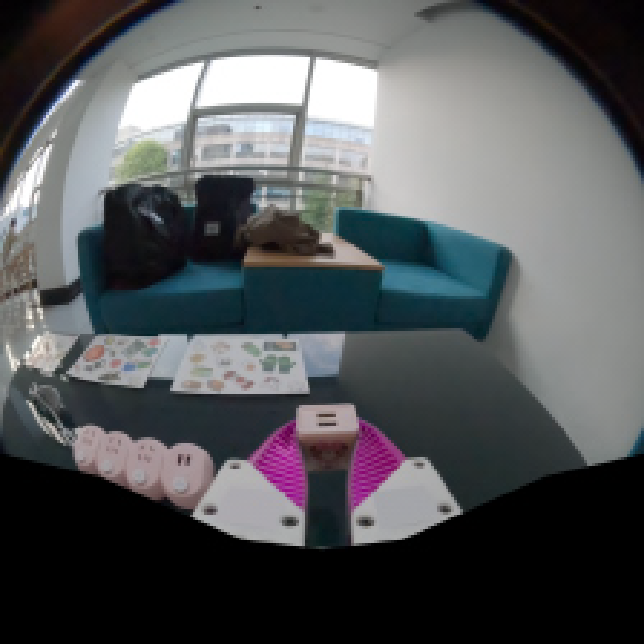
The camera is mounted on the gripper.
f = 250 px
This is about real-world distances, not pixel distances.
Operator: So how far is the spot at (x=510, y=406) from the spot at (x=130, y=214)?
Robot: 114.0 cm
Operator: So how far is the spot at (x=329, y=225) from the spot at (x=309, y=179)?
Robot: 59.4 cm
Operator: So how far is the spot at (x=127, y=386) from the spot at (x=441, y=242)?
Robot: 157.3 cm
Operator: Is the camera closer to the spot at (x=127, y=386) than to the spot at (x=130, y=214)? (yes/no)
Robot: Yes
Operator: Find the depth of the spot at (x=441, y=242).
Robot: 134.4 cm
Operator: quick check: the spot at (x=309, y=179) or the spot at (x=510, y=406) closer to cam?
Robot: The spot at (x=510, y=406)
